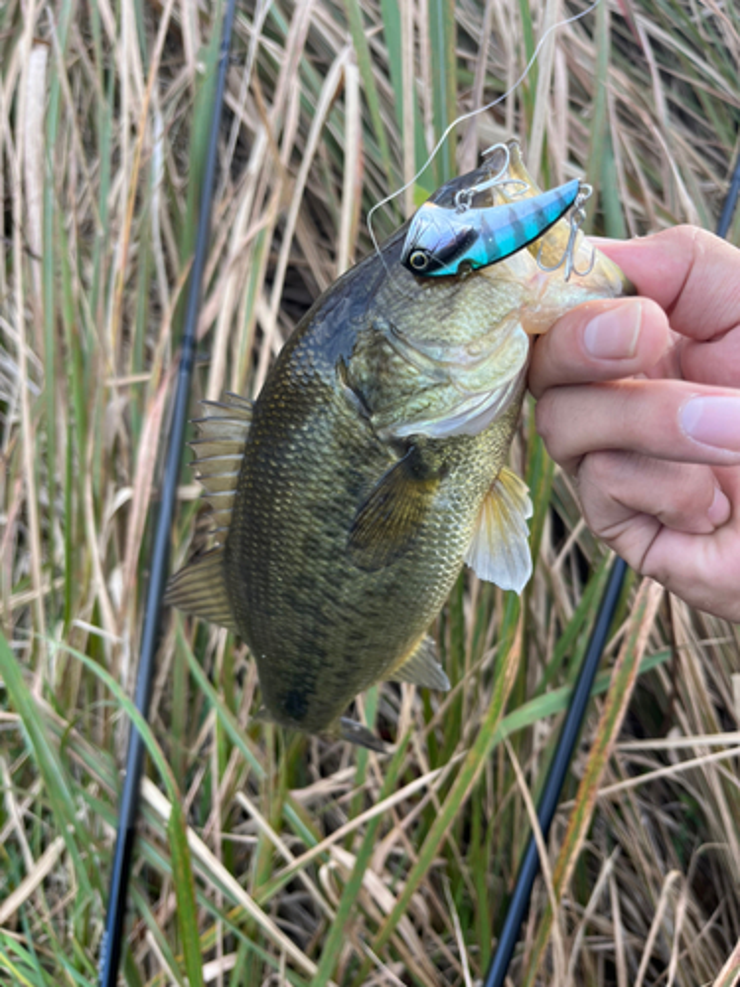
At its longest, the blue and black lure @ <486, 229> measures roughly 48 mm.
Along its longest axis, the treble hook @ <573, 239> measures 25 mm.
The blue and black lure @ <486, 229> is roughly 19 mm across.
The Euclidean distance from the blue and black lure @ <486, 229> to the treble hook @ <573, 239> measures 28 mm.
